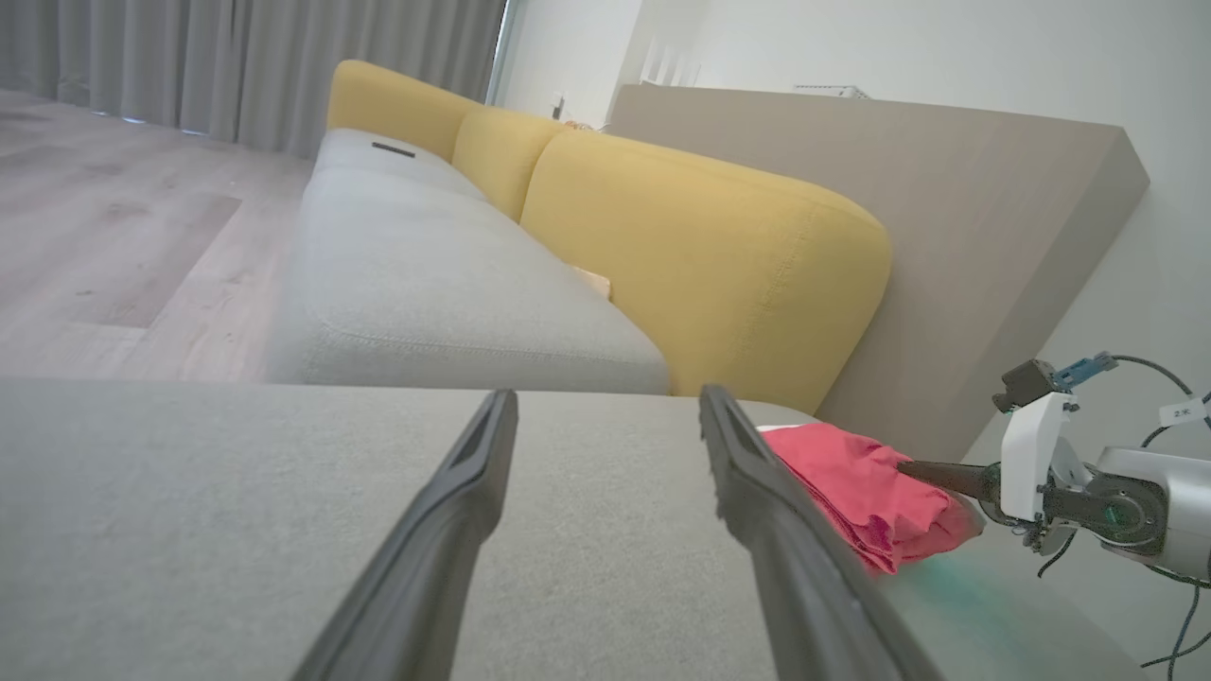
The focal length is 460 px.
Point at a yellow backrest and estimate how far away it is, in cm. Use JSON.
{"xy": [742, 256], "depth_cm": 75.1}
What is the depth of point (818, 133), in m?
1.01
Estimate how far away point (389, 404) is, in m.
0.35
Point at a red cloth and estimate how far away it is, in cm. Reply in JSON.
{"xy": [902, 521], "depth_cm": 35.4}
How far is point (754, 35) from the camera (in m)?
1.55
